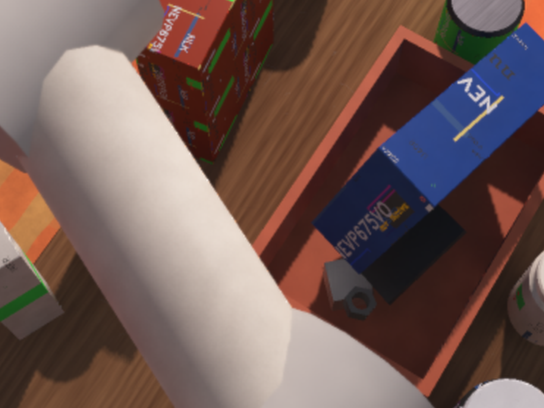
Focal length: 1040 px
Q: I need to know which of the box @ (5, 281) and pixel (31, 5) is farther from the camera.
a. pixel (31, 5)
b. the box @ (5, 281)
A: b
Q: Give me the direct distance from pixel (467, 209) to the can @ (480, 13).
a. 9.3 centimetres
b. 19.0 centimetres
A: b
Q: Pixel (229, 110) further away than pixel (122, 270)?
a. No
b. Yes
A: b
